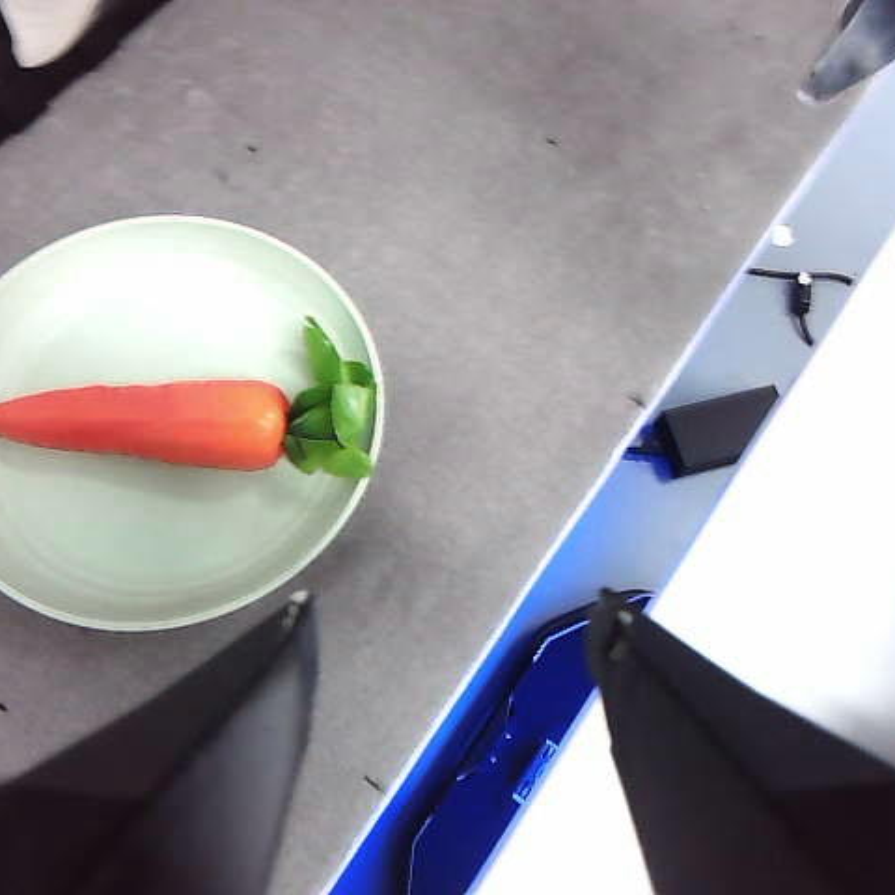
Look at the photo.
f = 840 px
- Check whether the plate located at x=127, y=541 sits less than 10 centimeters away from the jaw tips.
= no
- What about the carrot located at x=142, y=424, within 20 centimeters of the jaw tips?
= no
